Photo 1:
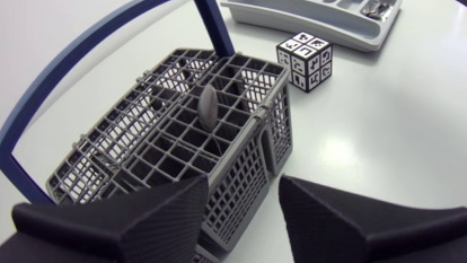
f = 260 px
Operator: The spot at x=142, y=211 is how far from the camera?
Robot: Approximately 5.7 centimeters.
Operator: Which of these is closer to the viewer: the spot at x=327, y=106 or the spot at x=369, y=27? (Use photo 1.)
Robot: The spot at x=327, y=106.
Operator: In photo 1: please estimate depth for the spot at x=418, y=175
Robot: Approximately 23.8 centimeters.
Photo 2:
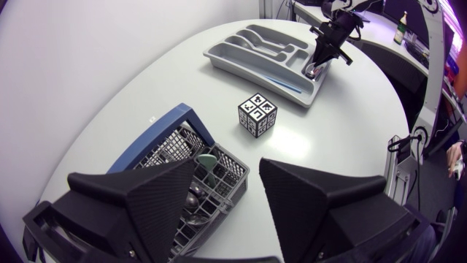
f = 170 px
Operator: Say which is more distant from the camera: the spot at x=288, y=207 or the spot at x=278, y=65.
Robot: The spot at x=278, y=65.
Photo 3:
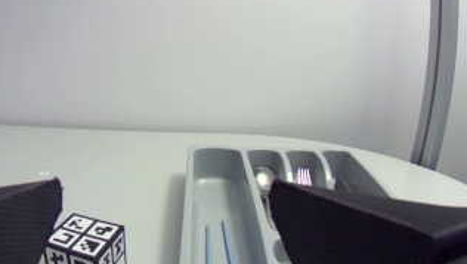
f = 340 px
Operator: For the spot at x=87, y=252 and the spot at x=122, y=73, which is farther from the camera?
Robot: The spot at x=122, y=73.
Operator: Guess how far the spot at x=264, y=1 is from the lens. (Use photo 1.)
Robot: Approximately 54.0 centimeters.
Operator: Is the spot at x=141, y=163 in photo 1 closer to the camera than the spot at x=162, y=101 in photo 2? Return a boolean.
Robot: True
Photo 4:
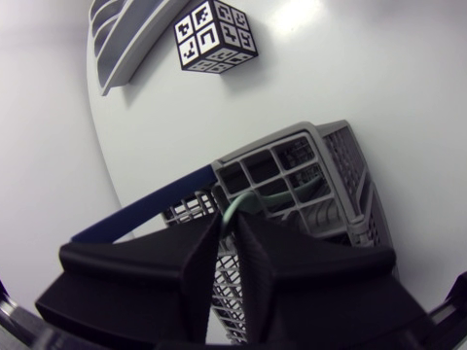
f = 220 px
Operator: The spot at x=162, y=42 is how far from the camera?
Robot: Approximately 29.5 centimeters.
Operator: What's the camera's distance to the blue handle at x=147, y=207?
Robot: Approximately 10.6 centimeters.
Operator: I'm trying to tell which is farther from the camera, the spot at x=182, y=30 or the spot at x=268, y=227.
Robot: The spot at x=182, y=30.
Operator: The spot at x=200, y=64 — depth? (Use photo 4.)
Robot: Approximately 20.3 centimeters.
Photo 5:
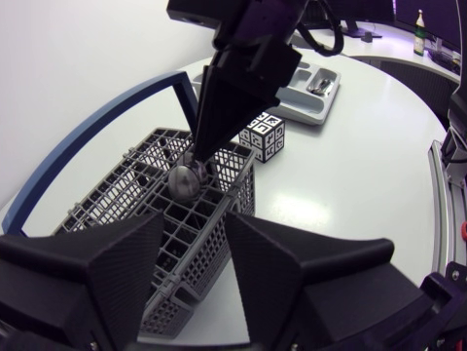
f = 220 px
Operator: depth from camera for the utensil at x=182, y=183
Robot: Approximately 18.4 centimeters.
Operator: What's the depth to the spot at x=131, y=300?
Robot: Approximately 6.3 centimeters.
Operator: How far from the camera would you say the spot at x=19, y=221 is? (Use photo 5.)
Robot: Approximately 8.5 centimeters.
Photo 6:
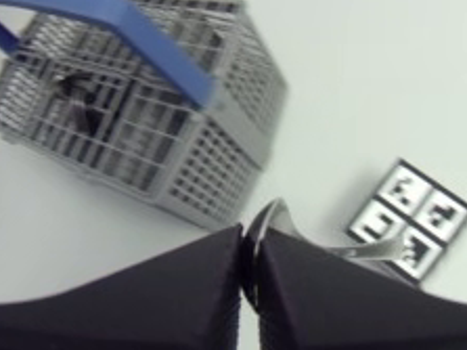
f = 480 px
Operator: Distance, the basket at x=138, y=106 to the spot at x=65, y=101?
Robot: Approximately 6.9 centimeters.
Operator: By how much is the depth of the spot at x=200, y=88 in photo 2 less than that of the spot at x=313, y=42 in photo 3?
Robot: 32.8 centimeters.
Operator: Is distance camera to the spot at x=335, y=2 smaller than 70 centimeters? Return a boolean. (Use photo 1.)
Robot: True
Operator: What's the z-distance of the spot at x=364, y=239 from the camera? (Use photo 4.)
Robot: Approximately 8.6 centimeters.
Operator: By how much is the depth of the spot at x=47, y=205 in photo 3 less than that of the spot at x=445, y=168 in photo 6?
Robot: 25.0 centimeters.
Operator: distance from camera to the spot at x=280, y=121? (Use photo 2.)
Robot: Approximately 38.1 centimeters.
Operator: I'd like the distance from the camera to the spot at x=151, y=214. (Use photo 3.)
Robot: Approximately 44.4 centimeters.
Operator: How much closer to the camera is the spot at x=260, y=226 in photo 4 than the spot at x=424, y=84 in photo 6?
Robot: 28.2 centimeters.
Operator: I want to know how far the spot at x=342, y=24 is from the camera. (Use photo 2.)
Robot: Approximately 30.3 centimeters.
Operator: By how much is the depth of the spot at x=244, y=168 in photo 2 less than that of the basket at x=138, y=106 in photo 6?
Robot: 10.5 centimeters.
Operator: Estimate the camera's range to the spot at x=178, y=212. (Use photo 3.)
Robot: Approximately 45.5 centimeters.
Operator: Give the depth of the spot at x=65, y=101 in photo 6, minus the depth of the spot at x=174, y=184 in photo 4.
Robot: 22.3 centimeters.
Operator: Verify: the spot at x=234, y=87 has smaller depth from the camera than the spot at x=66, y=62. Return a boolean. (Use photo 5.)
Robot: True
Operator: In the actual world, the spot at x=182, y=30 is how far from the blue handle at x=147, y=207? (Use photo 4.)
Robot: Approximately 18.9 centimeters.
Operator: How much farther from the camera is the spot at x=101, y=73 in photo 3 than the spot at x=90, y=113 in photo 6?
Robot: 42.8 centimeters.
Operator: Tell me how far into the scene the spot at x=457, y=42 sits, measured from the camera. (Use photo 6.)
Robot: Approximately 35.9 centimeters.
